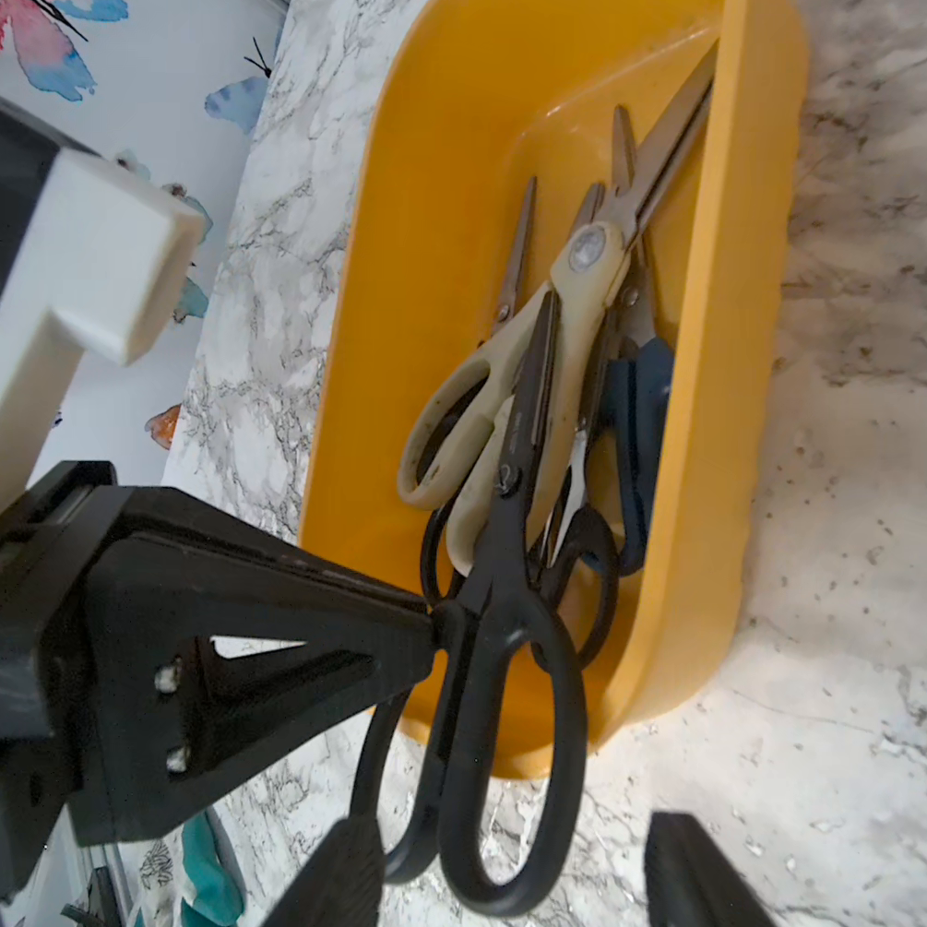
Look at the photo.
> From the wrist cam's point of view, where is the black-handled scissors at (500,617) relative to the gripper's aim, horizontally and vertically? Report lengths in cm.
Right 0.1 cm / up 0.5 cm.
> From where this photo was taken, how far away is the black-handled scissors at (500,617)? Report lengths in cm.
Approximately 13.9 cm.
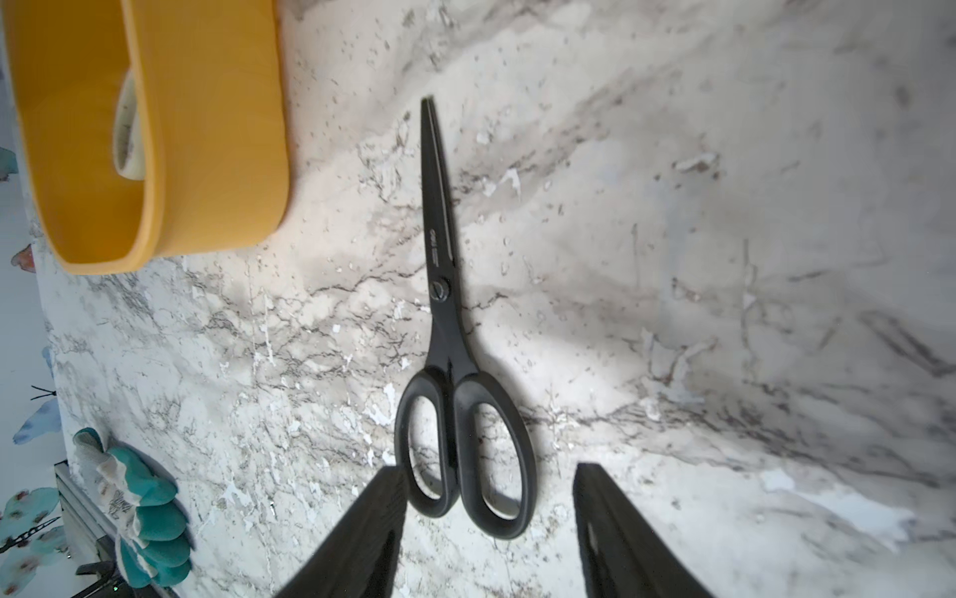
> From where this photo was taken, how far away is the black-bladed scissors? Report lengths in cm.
Approximately 15.3 cm.
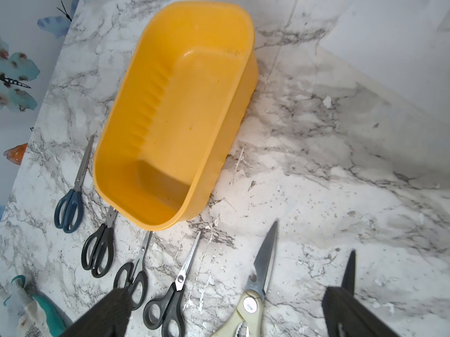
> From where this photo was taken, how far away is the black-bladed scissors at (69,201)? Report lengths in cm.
Approximately 37.6 cm.
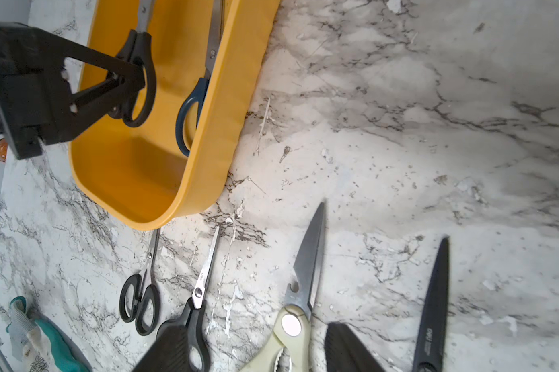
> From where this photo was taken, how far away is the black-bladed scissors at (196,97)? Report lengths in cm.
Approximately 24.2 cm.
